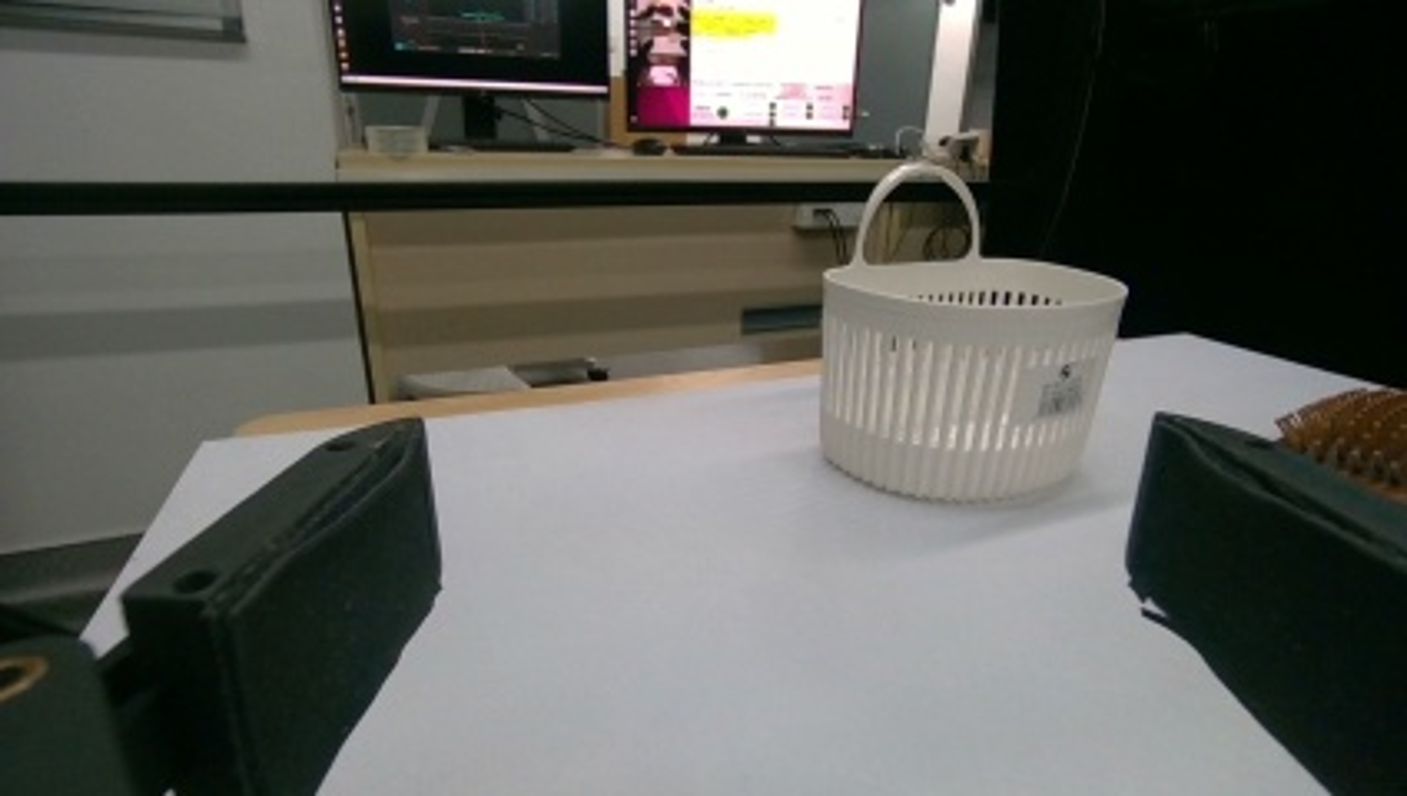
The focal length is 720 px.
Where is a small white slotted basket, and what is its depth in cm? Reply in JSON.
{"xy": [963, 339], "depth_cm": 32.5}
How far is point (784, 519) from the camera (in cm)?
34.1
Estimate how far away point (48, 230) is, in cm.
112.2
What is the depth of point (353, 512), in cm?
7.1
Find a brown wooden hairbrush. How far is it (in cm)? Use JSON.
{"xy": [1345, 429], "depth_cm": 38.2}
